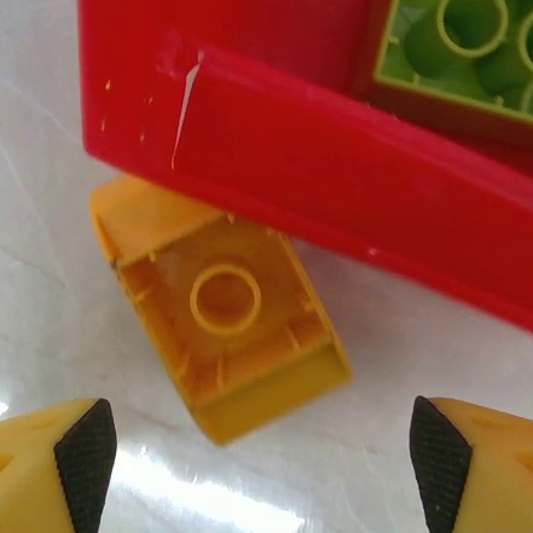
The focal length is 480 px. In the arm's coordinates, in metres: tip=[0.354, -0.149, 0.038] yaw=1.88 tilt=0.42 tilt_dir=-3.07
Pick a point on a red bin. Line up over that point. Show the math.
Red bin: pixel (363, 184)
Where the gripper would land: (262, 421)
Gap right in the picture ≈ 0.012 m
Gap up in the picture ≈ 0.045 m
Picture right, in the arm's axes = (cos(yaw), sin(yaw)) = (cos(1.88), sin(1.88)) = (-0.304, 0.953)
Picture up, in the arm's axes = (-sin(yaw), cos(yaw)) = (-0.953, -0.304)
Move = gap right * picture right + gap up * picture up = 0.012 * (-0.304, 0.953) + 0.045 * (-0.953, -0.304) = (-0.047, -0.002) m
Goal = tip + move = (0.354, -0.149) + (-0.047, -0.002) = (0.307, -0.151) m
Distance to move = sqrt((-0.047)^2 + (-0.002)^2) = 0.047 m
Lined up already (within 0.02 m)? 0.047 >= 0.02, so no
